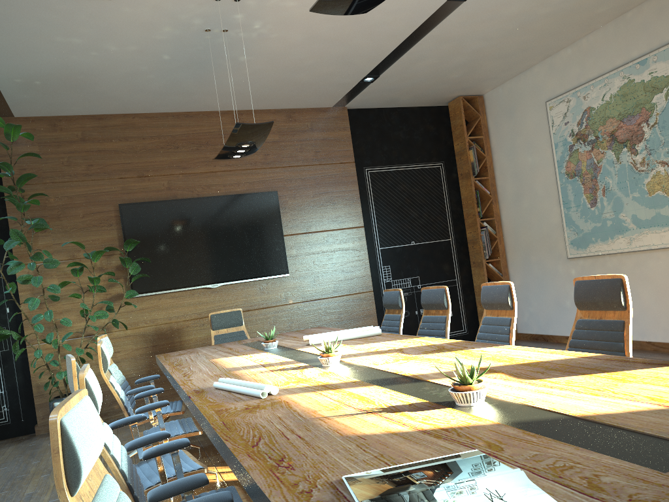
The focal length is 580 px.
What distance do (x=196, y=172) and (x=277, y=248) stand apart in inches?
56.4

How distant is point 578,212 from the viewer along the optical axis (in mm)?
7260

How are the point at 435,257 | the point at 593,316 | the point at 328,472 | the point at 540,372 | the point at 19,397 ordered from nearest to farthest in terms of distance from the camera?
the point at 328,472
the point at 540,372
the point at 593,316
the point at 19,397
the point at 435,257

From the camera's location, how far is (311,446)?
1.89 metres

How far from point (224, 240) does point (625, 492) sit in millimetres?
6692

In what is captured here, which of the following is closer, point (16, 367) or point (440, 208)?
point (16, 367)

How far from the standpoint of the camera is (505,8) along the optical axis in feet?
18.7

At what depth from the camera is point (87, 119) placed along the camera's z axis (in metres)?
7.08

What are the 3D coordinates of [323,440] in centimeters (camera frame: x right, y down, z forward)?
(-4, 55, 195)

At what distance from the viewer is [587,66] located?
6.86 meters

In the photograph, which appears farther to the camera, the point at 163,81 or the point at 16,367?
the point at 16,367

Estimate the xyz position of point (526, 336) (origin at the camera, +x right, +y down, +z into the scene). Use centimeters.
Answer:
(282, 87, 850)

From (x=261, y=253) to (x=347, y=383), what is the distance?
16.4ft

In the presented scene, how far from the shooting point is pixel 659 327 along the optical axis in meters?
6.41

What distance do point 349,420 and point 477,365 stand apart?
989 millimetres

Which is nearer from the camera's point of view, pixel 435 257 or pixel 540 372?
pixel 540 372

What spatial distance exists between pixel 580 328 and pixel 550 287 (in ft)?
15.3

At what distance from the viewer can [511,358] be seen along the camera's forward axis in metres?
2.94

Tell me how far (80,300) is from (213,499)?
18.9 feet

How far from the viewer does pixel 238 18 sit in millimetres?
5130

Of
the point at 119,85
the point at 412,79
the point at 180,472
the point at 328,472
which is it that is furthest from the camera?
the point at 412,79

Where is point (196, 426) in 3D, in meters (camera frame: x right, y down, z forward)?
(-0.98, 1.06, 4.14)

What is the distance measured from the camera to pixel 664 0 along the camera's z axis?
5847mm
